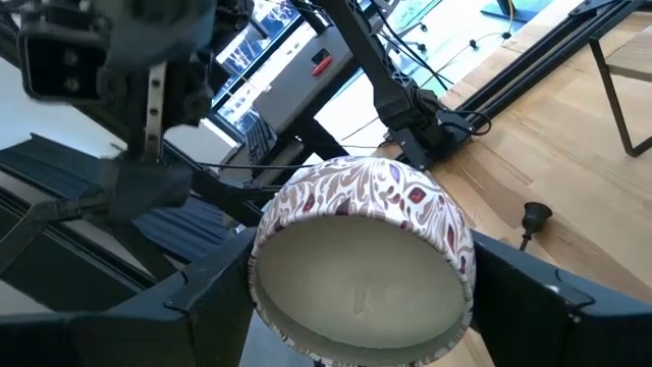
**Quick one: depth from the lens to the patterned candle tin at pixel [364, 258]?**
9.6 cm.

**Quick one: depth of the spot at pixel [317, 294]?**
10.4 cm.

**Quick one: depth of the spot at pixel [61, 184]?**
240.8 cm.

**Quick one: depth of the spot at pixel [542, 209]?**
42.5 cm.

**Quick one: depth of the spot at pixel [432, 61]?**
287.4 cm.

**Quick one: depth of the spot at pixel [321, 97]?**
100.1 cm.

